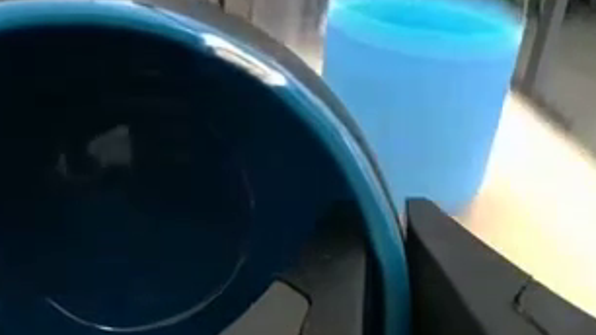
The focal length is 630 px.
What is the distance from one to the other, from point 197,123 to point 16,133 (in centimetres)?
4.0

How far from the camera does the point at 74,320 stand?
0.152 metres

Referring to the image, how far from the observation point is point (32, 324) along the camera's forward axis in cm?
14.7

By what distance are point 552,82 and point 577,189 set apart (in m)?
2.962

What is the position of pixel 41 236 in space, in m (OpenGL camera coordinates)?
(-0.060, -0.016, -0.152)

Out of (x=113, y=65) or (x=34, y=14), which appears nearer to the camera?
(x=34, y=14)

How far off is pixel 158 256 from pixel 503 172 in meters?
0.221

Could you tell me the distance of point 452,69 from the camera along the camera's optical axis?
243 millimetres

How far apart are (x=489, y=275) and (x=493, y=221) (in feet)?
0.711

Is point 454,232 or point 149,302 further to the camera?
point 149,302

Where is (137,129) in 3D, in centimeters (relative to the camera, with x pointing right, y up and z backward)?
(-3.8, 0.9, -14.9)

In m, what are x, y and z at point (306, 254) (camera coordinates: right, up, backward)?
(0.001, -0.011, -0.085)

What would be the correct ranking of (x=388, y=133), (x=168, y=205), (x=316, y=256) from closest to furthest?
(x=316, y=256), (x=168, y=205), (x=388, y=133)

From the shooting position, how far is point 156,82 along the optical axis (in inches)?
5.49

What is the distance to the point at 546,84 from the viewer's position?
3001 mm

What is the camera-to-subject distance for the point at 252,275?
0.500ft

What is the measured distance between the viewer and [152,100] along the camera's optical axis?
143mm

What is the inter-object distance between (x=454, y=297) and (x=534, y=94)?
3025 mm

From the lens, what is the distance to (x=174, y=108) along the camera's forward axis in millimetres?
145

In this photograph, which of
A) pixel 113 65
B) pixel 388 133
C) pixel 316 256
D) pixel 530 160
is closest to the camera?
pixel 316 256

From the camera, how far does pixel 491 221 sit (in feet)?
0.943

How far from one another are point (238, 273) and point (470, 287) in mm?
85

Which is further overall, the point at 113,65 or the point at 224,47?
the point at 113,65
